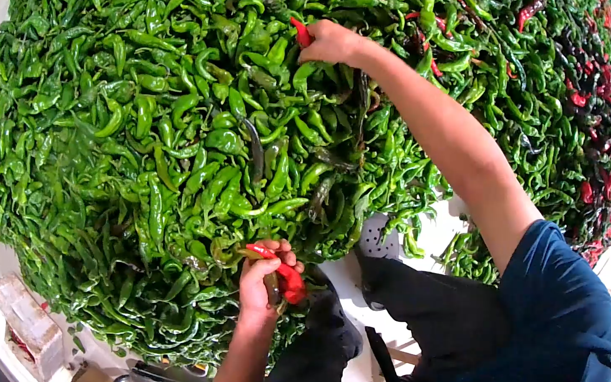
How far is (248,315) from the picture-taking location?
347 mm

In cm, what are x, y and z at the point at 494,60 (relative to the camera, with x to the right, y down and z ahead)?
(40.2, -27.4, 37.9)

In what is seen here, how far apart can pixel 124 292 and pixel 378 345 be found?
1.657 ft

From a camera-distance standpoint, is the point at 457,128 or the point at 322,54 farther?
the point at 322,54

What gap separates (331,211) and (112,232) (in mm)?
423

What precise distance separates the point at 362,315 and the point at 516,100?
26.58 inches

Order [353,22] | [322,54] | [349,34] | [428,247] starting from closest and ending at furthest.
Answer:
[349,34] < [322,54] < [353,22] < [428,247]

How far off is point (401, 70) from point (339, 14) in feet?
0.68

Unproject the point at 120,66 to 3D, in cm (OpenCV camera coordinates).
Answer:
(-35.5, -23.8, 35.2)

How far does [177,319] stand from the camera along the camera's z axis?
38.6 cm

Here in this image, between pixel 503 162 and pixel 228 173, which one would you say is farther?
pixel 228 173

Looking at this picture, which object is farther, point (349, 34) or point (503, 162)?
point (349, 34)

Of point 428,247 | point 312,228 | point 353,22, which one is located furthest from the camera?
point 428,247

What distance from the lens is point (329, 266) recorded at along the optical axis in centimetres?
61.3

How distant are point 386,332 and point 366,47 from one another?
72.8 cm

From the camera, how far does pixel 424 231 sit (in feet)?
1.98

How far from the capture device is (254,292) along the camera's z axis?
349 mm

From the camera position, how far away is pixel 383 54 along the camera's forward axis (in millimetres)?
302

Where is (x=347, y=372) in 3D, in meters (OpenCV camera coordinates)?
(0.134, 0.569, 0.650)

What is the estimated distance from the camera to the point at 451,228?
0.61 metres

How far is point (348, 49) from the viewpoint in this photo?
1.048 ft

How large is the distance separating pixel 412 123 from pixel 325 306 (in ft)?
1.46

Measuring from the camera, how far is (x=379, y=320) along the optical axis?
0.65 m
